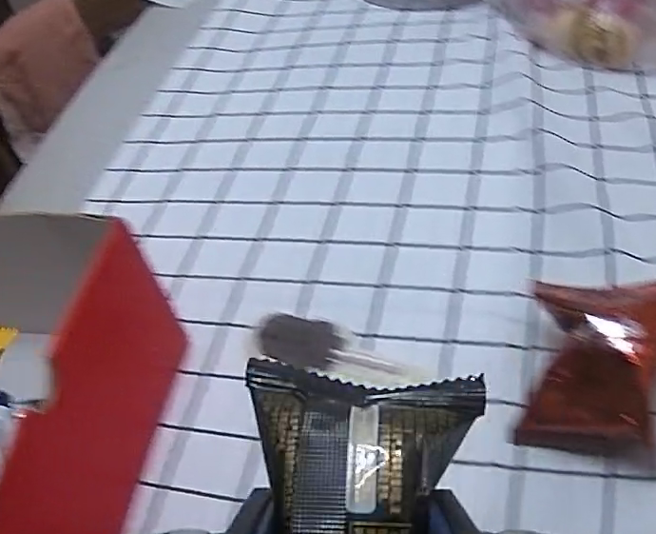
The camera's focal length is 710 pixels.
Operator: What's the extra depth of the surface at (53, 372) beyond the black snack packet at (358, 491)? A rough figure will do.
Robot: about 18cm
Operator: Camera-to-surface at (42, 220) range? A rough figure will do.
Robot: about 39cm
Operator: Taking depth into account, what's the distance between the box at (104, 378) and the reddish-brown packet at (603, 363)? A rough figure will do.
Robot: about 25cm
